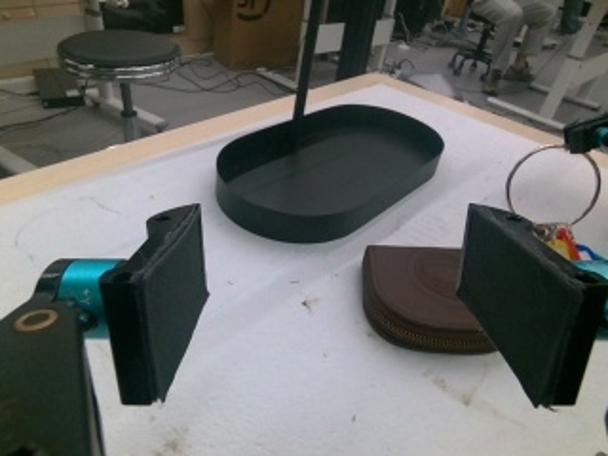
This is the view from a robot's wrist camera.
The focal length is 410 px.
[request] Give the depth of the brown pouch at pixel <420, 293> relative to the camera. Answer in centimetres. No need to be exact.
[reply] 28 centimeters
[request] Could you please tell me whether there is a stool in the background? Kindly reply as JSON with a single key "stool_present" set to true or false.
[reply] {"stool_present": true}
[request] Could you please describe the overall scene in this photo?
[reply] Two black gripper fingers reach over a white tabletop with a light wooden edge, where a dark oval tray, a brown zippered case and a metal ring with colourful items can be seen. Behind the table is a cluttered room with a round stool, a cardboard box, cables on the floor and part of a seated person.
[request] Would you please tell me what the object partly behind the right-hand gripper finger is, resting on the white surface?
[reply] A brown zippered pouch
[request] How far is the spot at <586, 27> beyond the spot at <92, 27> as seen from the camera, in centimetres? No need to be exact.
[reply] 61 centimeters
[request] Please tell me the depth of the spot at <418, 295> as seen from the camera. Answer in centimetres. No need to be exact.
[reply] 28 centimeters
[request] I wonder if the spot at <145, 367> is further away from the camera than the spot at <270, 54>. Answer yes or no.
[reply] no
